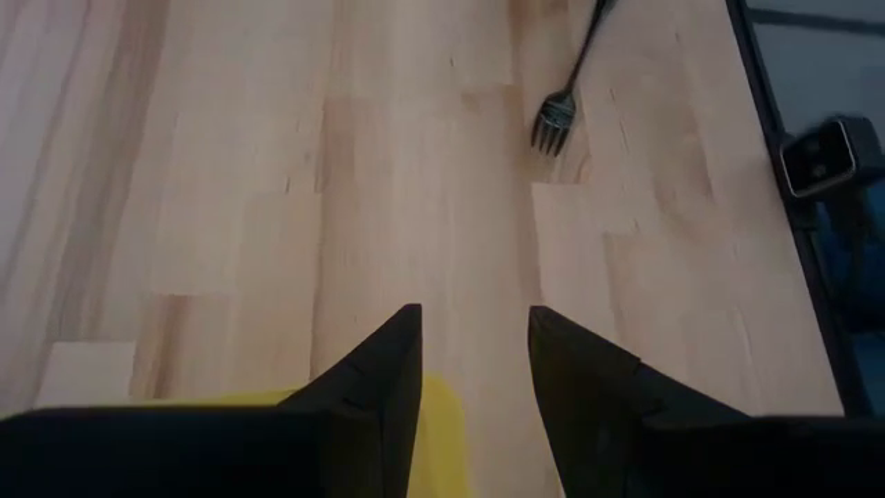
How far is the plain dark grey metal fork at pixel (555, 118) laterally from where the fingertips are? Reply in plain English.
Measured sideways from the fingers, the position of the plain dark grey metal fork at pixel (555, 118) is 0.07 metres right.
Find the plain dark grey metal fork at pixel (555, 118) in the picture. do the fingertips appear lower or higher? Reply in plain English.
The fingertips are lower in the picture.
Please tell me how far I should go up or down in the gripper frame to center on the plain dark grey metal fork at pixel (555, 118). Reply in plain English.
For the arm to point straight at the plain dark grey metal fork at pixel (555, 118), its up/down shift in the gripper's own frame is 0.04 metres up.
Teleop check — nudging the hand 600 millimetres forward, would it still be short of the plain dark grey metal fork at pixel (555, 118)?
no
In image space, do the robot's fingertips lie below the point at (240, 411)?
No.
